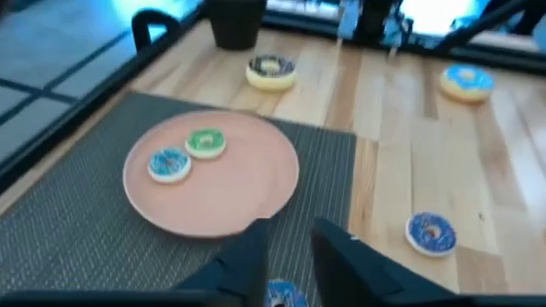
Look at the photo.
**Question:** If the small blue-iced sprinkled donut at (431, 235) were pushed sideways until it fit snugly against the small blue sprinkled donut at (169, 162), which way would it travel in the photo, right or left?
**Answer:** left

**Question:** If this picture were rotated 180 degrees, would the small blue-iced sprinkled donut at (431, 235) end up to the left or right of the small blue sprinkled donut at (169, 162)?
**Answer:** left

